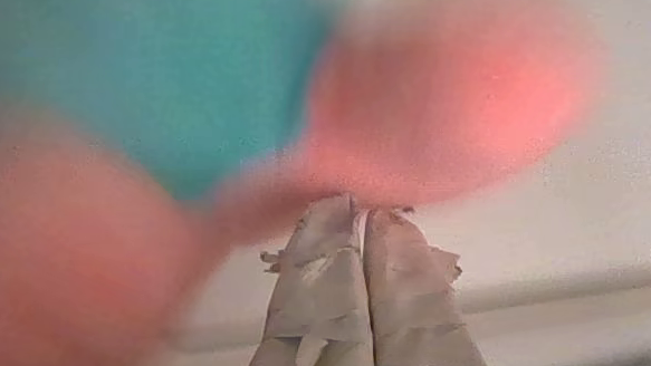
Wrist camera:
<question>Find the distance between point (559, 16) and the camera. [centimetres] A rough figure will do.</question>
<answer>32 cm.</answer>
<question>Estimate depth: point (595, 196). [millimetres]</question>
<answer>297 mm.</answer>
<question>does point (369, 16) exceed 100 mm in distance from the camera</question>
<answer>Yes.</answer>
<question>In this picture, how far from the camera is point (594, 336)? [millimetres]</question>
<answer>283 mm.</answer>
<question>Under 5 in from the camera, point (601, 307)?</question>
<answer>No.</answer>
